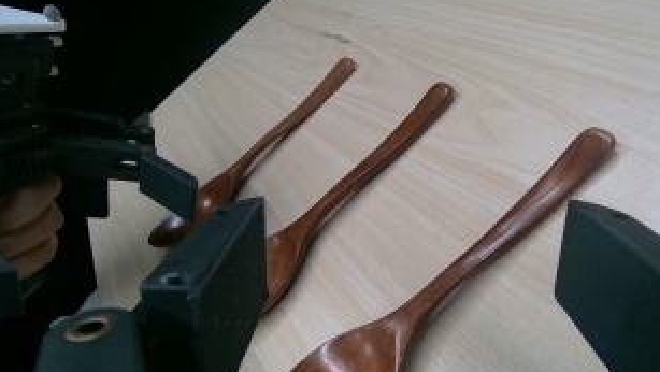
From the lens, the spot at pixel (615, 87) is about 200 millimetres away.
Of the spot at pixel (291, 261) and the spot at pixel (349, 136), the one nearer the lens is the spot at pixel (291, 261).
In this photo, of the spot at pixel (104, 256) and the spot at pixel (117, 138), the more distant one is the spot at pixel (104, 256).
